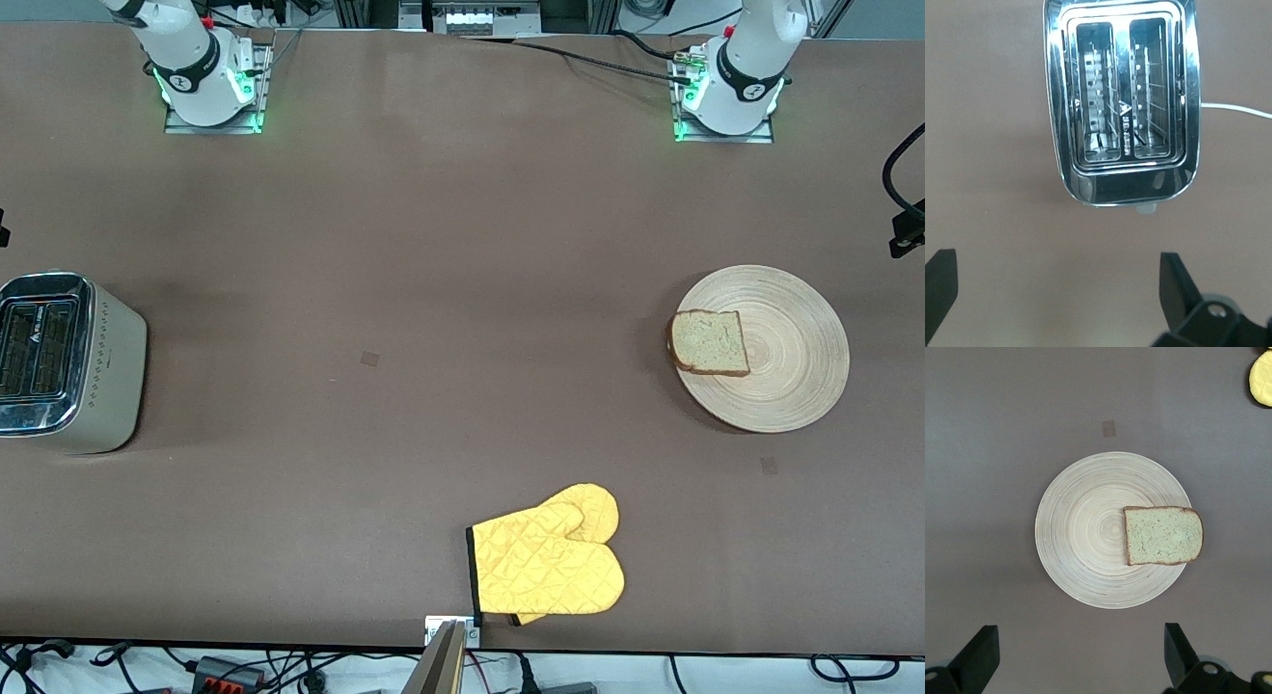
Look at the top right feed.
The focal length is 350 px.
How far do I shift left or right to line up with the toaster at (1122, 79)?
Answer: 51mm to the right.
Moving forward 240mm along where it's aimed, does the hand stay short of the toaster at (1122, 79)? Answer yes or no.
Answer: No.
